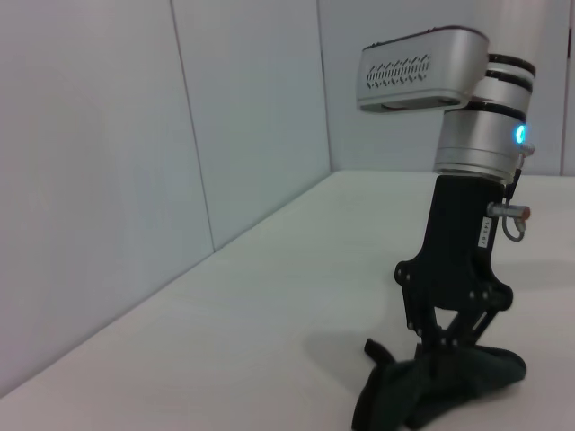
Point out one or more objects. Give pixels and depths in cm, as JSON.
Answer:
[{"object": "rag", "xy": [440, 391], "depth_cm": 39.7}]

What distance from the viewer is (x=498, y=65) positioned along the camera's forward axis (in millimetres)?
381

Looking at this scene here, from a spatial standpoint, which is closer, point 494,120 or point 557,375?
point 494,120

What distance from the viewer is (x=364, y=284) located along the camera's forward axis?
610mm

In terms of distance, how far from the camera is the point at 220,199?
2.413ft

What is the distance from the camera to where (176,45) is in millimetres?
634

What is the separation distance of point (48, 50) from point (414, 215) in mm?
518

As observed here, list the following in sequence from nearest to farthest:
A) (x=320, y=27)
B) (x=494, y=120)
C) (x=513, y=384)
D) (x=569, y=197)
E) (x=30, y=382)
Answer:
(x=494, y=120) < (x=513, y=384) < (x=30, y=382) < (x=569, y=197) < (x=320, y=27)

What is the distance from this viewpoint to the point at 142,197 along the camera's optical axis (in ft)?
2.004

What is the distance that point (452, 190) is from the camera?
394mm

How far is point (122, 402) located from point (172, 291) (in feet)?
0.634

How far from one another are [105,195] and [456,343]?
36.9 cm

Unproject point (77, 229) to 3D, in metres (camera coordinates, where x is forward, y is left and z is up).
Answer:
(0.542, 0.201, -0.012)

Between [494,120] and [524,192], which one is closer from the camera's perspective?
[494,120]

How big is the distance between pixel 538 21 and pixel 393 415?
0.292 m

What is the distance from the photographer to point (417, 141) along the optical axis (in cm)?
94.9

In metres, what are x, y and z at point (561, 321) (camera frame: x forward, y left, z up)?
(0.506, -0.256, -0.096)

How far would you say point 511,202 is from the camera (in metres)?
0.794
